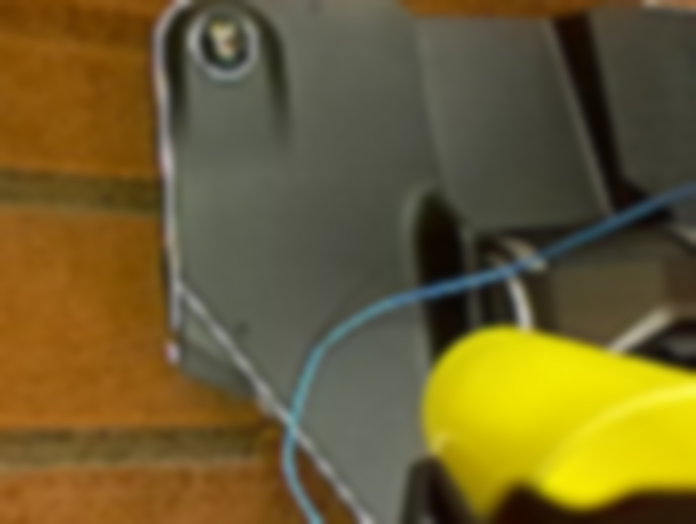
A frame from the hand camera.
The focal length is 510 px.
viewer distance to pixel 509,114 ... 51.0 cm
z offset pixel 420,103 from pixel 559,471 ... 29.8 cm
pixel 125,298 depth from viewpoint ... 65.7 cm
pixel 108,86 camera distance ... 66.6 cm
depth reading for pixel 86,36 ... 66.3 cm
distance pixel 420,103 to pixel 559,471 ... 36.3 cm
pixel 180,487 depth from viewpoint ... 66.6 cm
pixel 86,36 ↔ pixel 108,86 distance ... 7.0 cm
